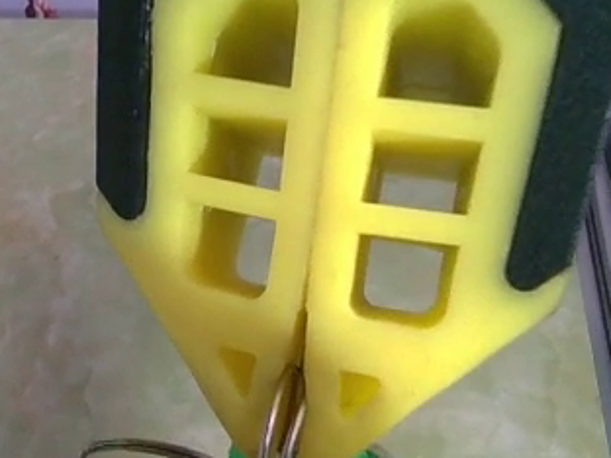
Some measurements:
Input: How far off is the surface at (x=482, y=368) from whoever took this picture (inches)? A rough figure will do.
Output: 14 in.
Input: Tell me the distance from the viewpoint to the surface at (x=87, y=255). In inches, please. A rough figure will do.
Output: 16 in.
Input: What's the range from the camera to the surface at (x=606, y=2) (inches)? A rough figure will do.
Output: 3 in.
